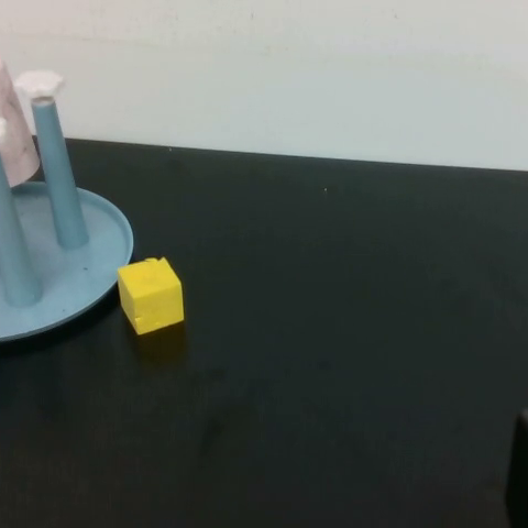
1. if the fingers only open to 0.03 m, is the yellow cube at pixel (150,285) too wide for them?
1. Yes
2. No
1. Yes
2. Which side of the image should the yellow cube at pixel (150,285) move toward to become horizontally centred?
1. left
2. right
2. right
